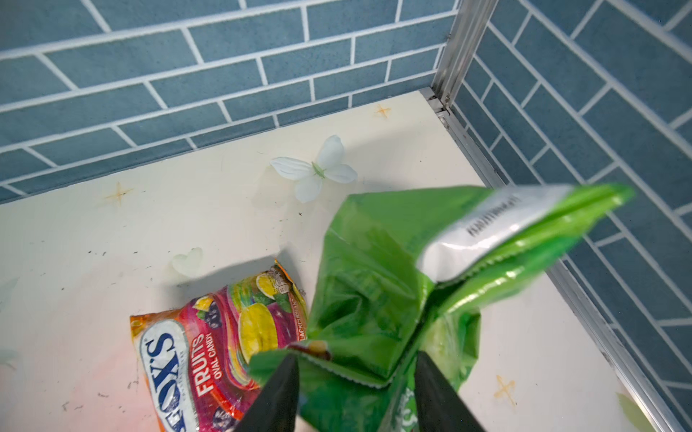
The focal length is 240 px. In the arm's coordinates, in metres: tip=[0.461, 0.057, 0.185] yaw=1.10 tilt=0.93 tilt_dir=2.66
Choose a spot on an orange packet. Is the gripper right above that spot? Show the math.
Orange packet: at (221, 359)
Going straight down, the gripper lands at: (347, 360)
Gap right in the picture ≈ -0.103 m
Gap up in the picture ≈ 0.002 m
Picture right, in the arm's axes = (cos(yaw), sin(yaw)) = (cos(1.10), sin(1.10)) = (0.454, 0.891)
Picture up, in the arm's axes = (-sin(yaw), cos(yaw)) = (-0.891, 0.454)
Move = gap right * picture right + gap up * picture up = -0.103 * (0.454, 0.891) + 0.002 * (-0.891, 0.454) = (-0.049, -0.091) m
New position = tip + move = (0.461, 0.057) + (-0.049, -0.091) = (0.412, -0.034) m
Distance to move = sqrt((-0.049)^2 + (-0.091)^2) = 0.103 m
Lined up (within 0.02 m)? 0.103 >= 0.02, so no
